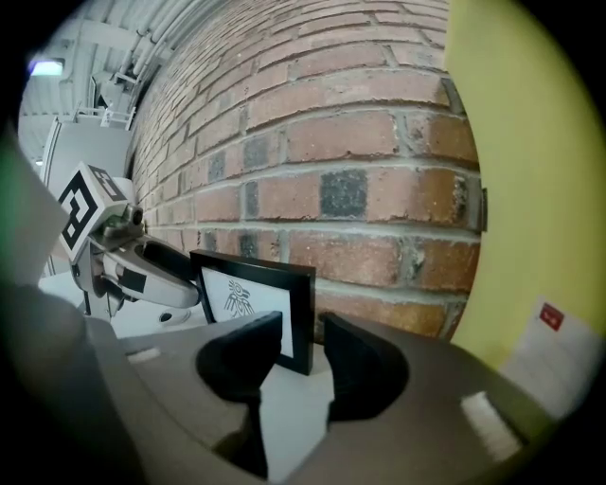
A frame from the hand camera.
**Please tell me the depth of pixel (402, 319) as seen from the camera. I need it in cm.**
I'd estimate 11 centimetres.

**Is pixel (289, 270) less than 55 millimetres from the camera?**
No.

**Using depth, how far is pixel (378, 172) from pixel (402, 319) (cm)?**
Close to 14 centimetres.

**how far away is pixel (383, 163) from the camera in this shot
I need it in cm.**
Estimated at 10 centimetres.

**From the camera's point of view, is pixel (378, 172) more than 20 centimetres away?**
No.

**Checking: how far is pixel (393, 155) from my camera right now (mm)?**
I'd say 98 millimetres.

